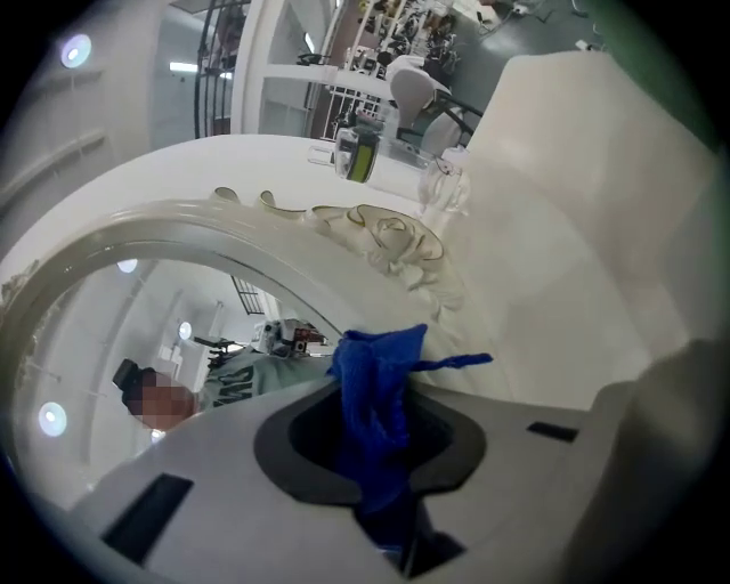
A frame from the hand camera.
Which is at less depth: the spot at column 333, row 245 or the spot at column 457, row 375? The spot at column 457, row 375.
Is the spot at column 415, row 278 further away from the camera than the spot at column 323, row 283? Yes.
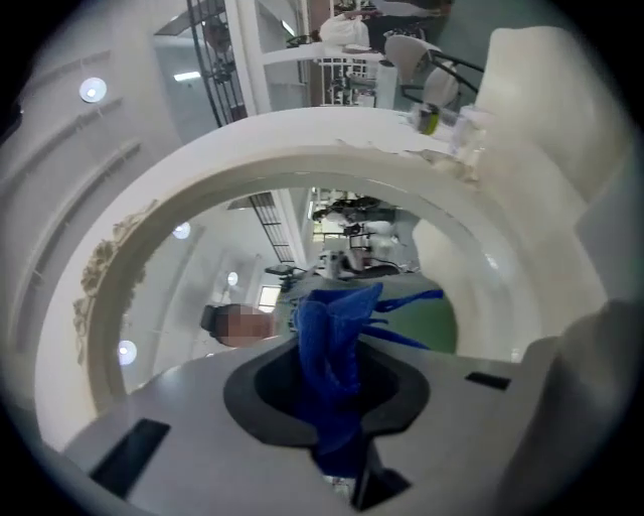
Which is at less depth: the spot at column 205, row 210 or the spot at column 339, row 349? The spot at column 339, row 349.
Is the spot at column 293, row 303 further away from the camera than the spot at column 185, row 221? Yes.
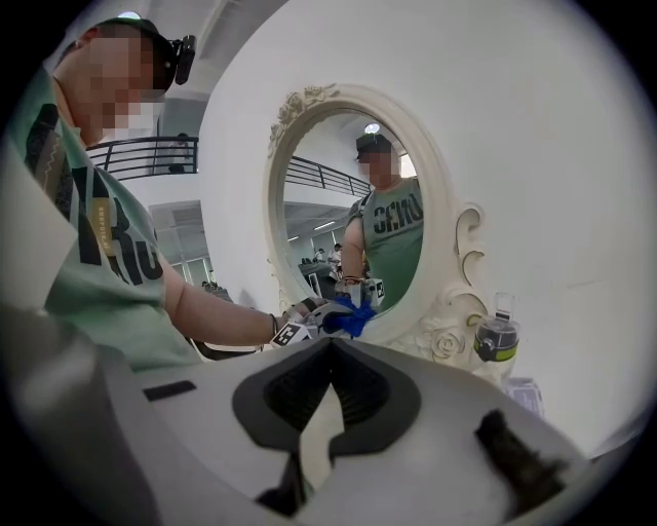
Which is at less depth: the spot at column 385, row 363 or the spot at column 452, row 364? The spot at column 385, row 363.
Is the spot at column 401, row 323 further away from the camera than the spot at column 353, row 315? No.
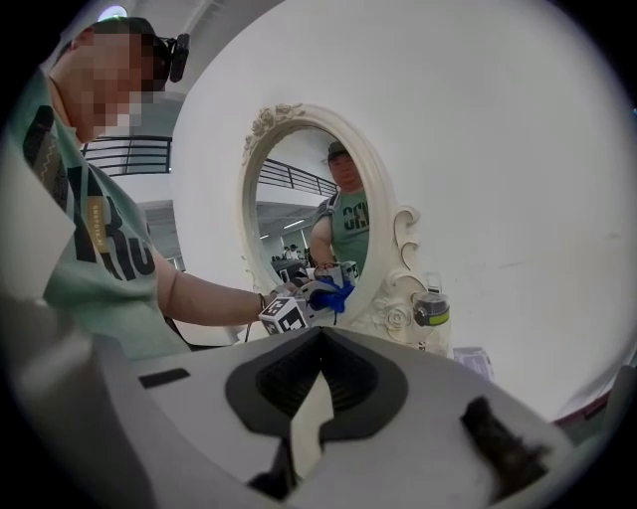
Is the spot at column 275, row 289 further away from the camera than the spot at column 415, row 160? Yes.
